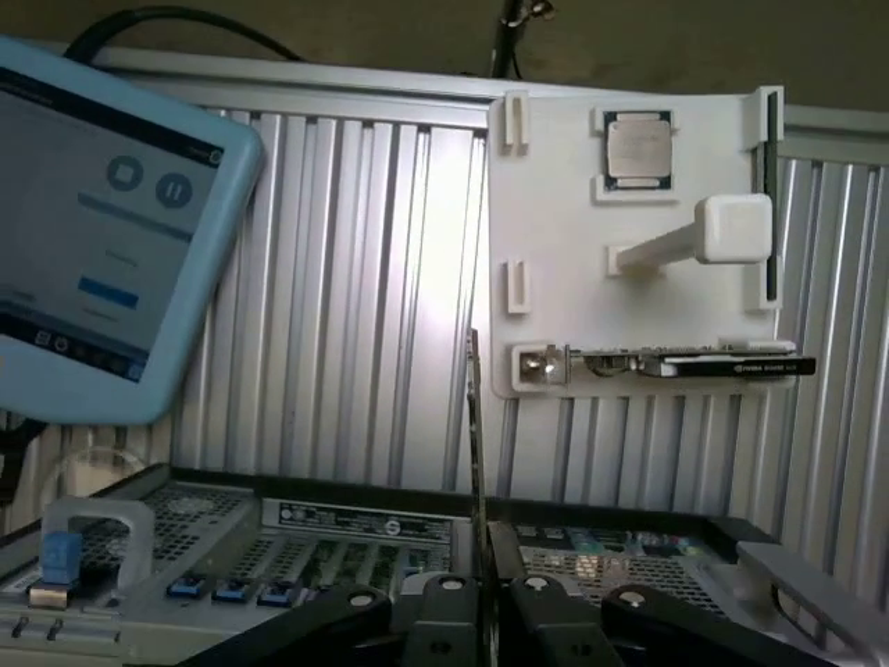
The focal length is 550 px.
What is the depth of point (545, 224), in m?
0.38
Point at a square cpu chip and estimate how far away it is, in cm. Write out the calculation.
Pixel: (636, 135)
Edges: (637, 111), (637, 189)
Apparent span = 189 - 111 = 78 px
Actual span ≈ 5.3 cm
Depth = focal length · actual span / apparent span = 550 · 5.3 / 78 = 37.4 cm
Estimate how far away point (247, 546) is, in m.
0.34
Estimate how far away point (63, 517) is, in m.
0.25
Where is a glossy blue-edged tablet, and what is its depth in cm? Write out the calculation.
Pixel: (128, 184)
Edges: (131, 85), (131, 423)
Apparent span = 423 - 85 = 338 px
Actual span ≈ 21.9 cm
Depth = focal length · actual span / apparent span = 550 · 21.9 / 338 = 35.6 cm
